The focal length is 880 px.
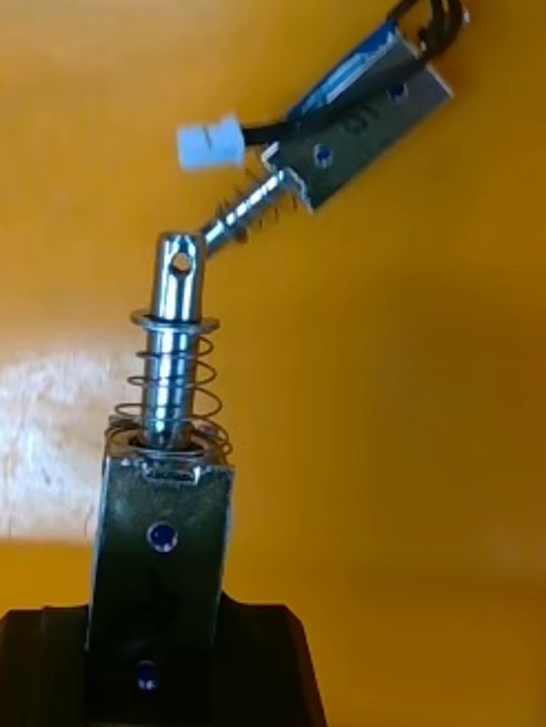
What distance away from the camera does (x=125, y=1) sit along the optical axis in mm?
143

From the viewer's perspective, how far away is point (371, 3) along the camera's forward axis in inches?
5.69

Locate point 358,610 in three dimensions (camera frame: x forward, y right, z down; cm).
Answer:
(21.7, 1.9, 5.6)

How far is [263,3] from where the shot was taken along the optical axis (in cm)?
14.4

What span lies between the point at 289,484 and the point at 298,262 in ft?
0.174

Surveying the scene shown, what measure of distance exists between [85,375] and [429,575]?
90 mm

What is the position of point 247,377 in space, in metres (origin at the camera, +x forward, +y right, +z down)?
(0.183, -0.005, 0.003)

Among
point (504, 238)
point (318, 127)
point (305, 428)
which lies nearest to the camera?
point (318, 127)

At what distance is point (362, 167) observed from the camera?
0.145 m

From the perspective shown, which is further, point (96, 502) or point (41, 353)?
point (96, 502)

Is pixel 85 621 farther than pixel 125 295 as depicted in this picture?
No

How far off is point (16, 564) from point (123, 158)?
10.5cm

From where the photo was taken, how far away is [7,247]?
0.547 ft

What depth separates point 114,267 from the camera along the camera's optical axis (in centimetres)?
16.9

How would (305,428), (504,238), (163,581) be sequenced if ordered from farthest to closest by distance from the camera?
(305,428)
(504,238)
(163,581)

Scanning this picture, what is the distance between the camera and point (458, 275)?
0.172m

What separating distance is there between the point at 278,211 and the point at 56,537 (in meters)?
0.095

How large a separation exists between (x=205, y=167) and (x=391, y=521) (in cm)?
9.1

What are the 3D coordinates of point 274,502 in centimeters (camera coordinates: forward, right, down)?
(20.0, 0.0, 3.0)

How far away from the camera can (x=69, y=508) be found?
0.659 feet

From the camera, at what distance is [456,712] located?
234mm

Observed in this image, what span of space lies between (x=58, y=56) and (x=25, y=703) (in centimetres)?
10.6
